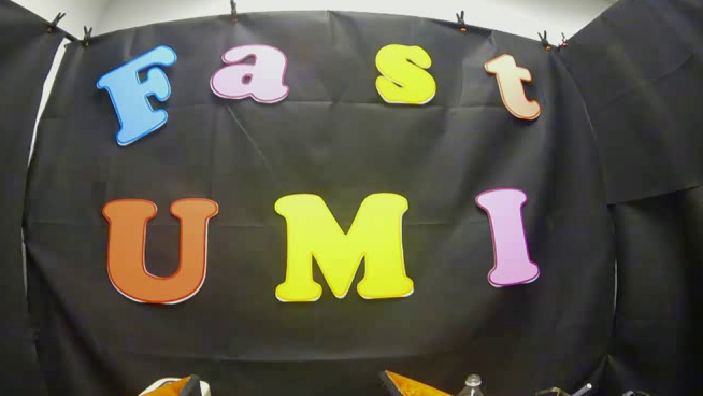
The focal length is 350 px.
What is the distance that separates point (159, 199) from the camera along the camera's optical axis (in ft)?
2.413

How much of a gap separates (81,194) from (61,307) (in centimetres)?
34.1

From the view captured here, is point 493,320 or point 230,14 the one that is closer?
point 493,320

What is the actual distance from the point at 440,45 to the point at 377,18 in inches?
8.88

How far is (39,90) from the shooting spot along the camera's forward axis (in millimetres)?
632

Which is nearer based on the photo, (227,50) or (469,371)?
(469,371)

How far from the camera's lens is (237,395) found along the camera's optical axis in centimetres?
66.2

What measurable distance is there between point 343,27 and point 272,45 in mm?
241

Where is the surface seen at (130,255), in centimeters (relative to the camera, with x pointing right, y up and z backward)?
(-51.8, -14.7, -67.9)

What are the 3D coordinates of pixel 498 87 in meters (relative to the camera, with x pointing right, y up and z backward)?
(0.481, 0.406, -0.989)

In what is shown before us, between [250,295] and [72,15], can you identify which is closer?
[250,295]

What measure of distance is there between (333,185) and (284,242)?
19.6cm

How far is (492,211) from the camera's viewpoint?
0.865 metres

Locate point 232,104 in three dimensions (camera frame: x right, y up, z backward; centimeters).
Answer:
(-29.8, 28.1, -82.6)

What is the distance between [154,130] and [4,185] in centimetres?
44.3

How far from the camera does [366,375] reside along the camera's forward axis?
2.394 ft

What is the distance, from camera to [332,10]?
101.5 cm

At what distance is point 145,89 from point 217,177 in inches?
14.77

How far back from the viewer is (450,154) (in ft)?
2.952

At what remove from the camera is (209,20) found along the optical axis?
0.895 meters

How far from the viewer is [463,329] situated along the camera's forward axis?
2.565ft
